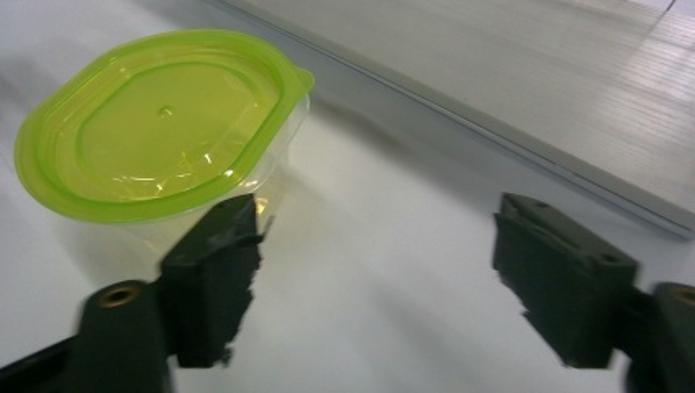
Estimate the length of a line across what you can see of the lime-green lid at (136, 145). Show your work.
True span ≈ 10.4 cm
Opposite edges: (57, 212), (262, 41)
Span in the image = sqrt((262 - 57)^2 + (212 - 41)^2) = 267 px
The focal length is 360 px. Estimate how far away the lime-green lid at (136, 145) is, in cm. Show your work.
Distance from the camera = focal length * true span / span in the image = 360 * 10.4 / 267 = 14.0 cm
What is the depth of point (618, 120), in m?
0.180
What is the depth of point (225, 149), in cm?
13.1
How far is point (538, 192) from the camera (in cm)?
17.8
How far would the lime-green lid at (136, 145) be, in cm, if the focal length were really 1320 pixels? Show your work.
Distance from the camera = focal length * true span / span in the image = 1320 * 10.4 / 267 = 51.4 cm
